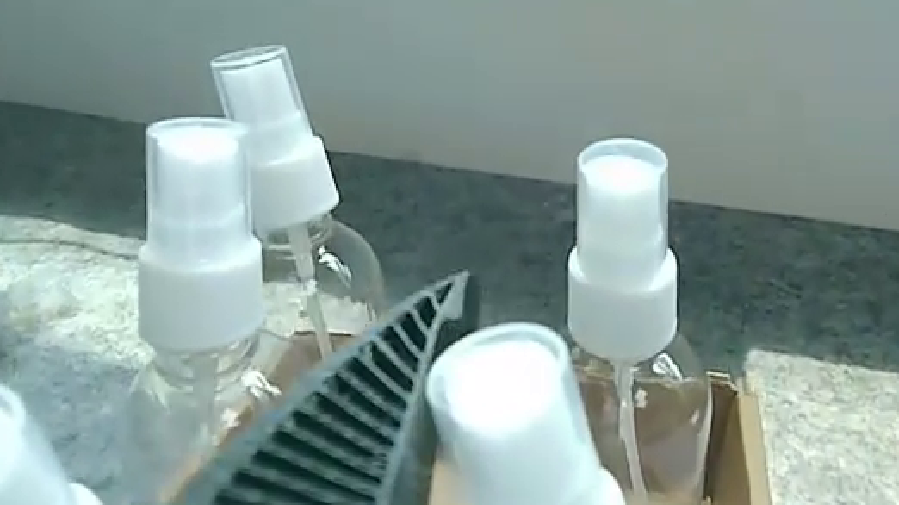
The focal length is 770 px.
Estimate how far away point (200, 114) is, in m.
0.455
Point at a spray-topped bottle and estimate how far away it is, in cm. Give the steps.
Position in the image: (321, 273)
Opposite edges: (268, 47), (334, 334)
Size in the image = sqrt((334 - 268)**2 + (334 - 47)**2) = 294 px
Physical size ~ 7.4 cm
Distance = focal length * physical size / size in the image = 770 * 7.4 / 294 = 19.4 cm
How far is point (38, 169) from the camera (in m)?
0.414
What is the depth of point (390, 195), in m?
0.399
